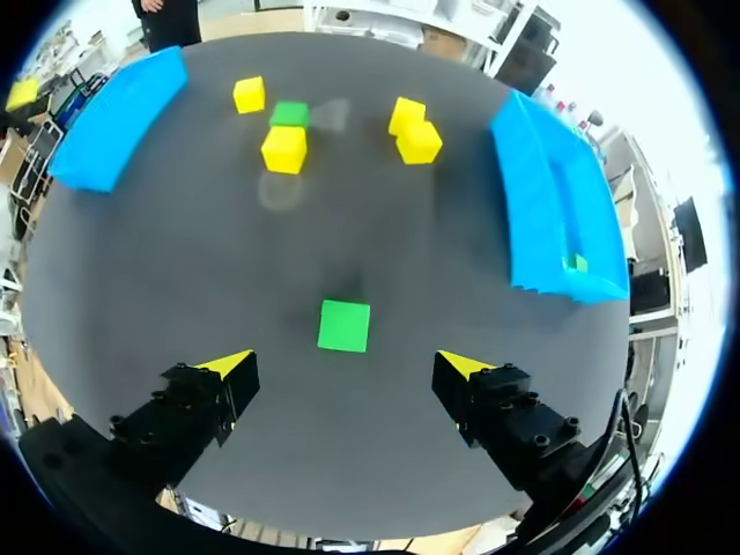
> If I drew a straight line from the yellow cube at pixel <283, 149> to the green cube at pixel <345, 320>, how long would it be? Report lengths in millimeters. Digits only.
137
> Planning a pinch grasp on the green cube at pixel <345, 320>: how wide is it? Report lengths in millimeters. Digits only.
29
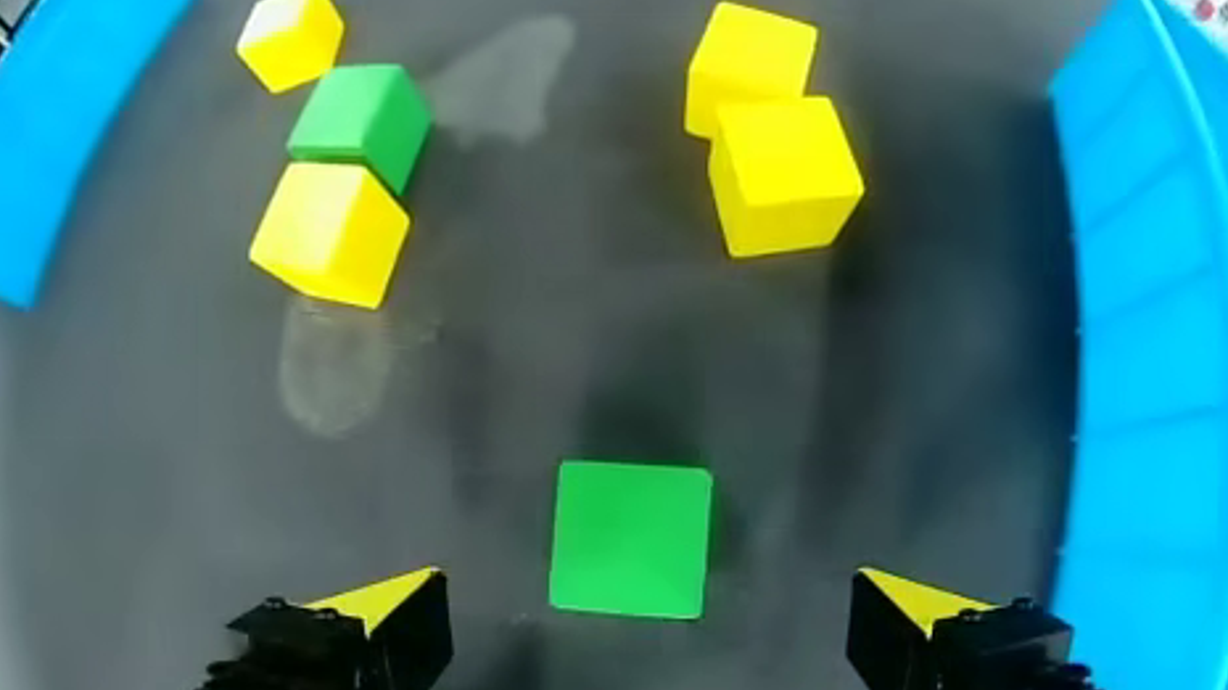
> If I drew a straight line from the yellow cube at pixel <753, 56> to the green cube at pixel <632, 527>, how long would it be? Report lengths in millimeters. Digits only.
117
